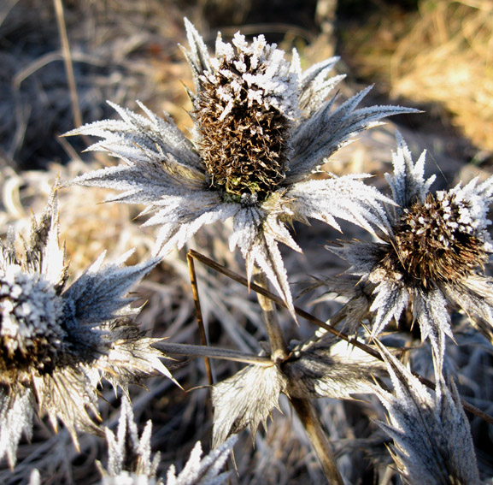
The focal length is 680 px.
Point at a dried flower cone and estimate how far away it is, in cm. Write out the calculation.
Location: (242, 153)
Endpoints: (75, 179), (411, 109)
Size in the image = sqrt((411 - 75)**2 + (179 - 109)**2) = 343 px
Real size ~ 8.0 cm
Distance = focal length * real size / size in the image = 680 * 8.0 / 343 = 15.9 cm
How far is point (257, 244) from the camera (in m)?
0.152
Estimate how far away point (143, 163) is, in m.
0.157
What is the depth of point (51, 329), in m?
0.147
